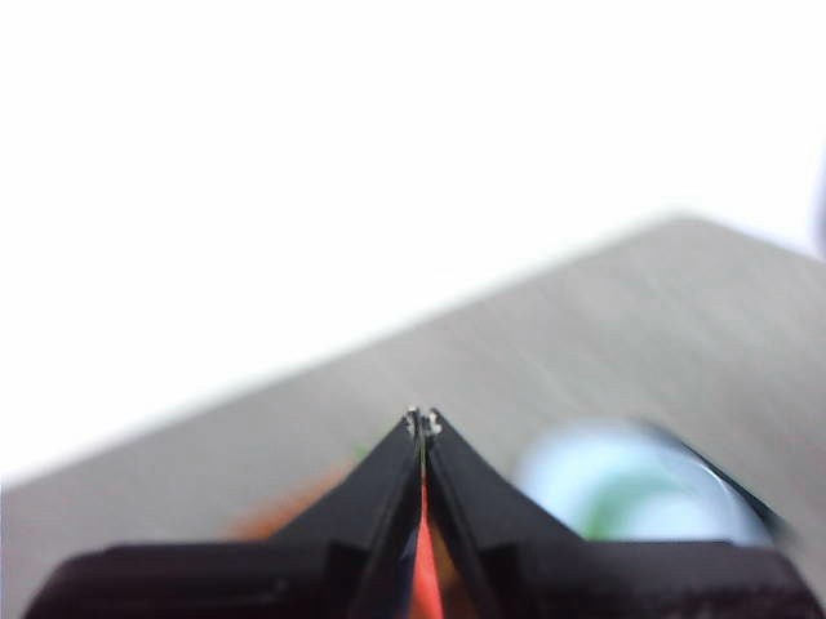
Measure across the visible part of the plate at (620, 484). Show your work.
True size ≈ 22.2 cm
Opposite edges: (515, 477), (737, 483)
Size in pixels = √((737 - 515)² + (483 - 477)²) = 222 px
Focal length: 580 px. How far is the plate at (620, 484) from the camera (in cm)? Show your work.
Depth = focal length × true size / size in pixels = 580 × 22.2 / 222 = 58.0 cm
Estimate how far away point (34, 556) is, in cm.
59.5
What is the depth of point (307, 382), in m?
0.79
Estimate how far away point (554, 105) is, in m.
0.88
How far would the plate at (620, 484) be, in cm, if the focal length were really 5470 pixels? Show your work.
Depth = focal length × true size / size in pixels = 5470 × 22.2 / 222 = 547.0 cm
